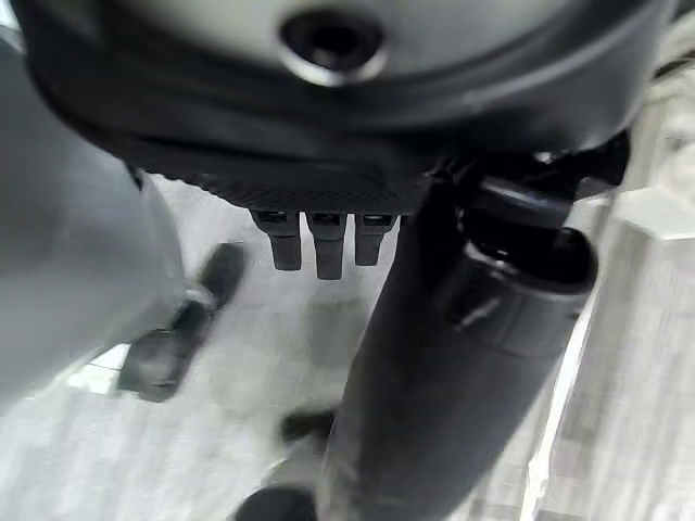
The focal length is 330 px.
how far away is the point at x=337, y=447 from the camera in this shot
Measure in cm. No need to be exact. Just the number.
11
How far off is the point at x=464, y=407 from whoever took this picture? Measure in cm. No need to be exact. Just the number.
8
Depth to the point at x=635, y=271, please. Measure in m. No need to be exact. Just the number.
0.88
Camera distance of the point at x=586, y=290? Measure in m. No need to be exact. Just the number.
0.06
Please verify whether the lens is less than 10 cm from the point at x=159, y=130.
Yes.
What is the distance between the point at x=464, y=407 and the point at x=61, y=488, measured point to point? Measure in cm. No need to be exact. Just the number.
76
